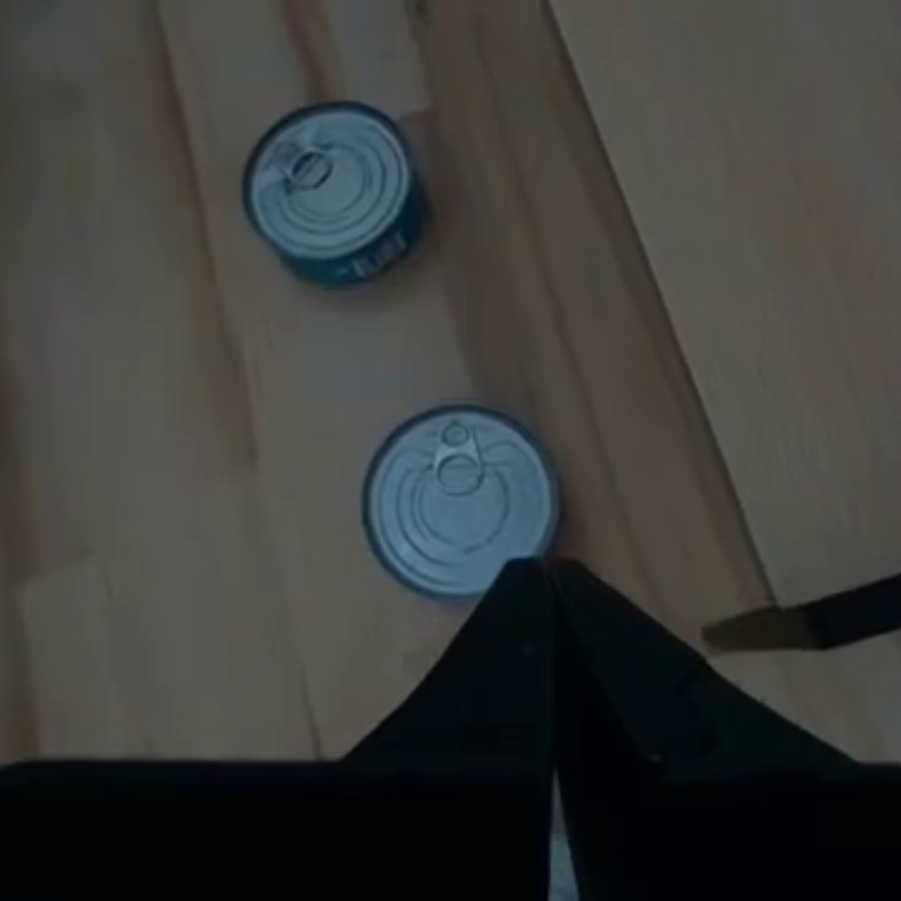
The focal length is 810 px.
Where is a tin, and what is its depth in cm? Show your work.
Position in the image: (464, 491)
Opposite edges: (375, 555), (539, 443)
Span in pixels = √((539 - 375)² + (555 - 443)²) = 199 px
True span ≈ 8.5 cm
Distance = focal length × true span / span in pixels = 810 × 8.5 / 199 = 34.6 cm
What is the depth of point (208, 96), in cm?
45.2
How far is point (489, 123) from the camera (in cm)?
42.5
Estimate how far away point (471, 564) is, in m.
0.34
